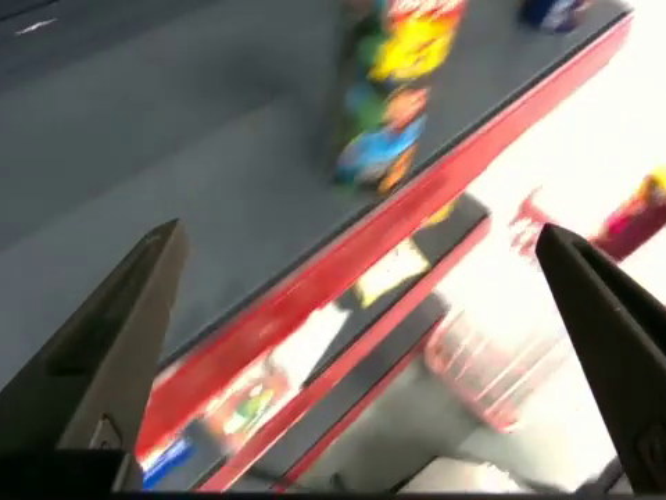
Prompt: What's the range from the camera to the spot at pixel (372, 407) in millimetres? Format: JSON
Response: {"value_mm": 1083}

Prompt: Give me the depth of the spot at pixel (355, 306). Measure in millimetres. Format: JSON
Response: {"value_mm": 719}

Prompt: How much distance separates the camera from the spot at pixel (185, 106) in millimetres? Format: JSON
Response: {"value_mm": 383}

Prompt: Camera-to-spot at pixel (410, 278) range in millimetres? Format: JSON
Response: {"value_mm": 749}

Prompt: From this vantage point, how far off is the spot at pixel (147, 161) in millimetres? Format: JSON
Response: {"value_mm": 349}

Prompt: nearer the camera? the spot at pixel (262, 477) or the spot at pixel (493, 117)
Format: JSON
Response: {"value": "spot at pixel (493, 117)"}

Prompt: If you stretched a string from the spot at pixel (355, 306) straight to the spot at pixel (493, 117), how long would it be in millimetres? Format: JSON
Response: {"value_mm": 400}

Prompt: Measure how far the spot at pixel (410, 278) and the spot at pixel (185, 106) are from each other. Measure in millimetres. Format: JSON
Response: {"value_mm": 474}

